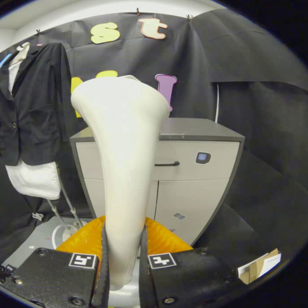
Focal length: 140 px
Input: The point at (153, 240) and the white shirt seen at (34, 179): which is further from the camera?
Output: white shirt seen at (34, 179)
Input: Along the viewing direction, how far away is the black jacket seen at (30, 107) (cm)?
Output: 36.4
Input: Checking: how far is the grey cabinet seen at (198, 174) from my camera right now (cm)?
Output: 46.1
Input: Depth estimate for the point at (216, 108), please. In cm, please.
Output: 85.8
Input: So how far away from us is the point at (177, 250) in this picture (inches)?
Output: 3.1
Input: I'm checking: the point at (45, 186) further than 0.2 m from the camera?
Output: Yes.
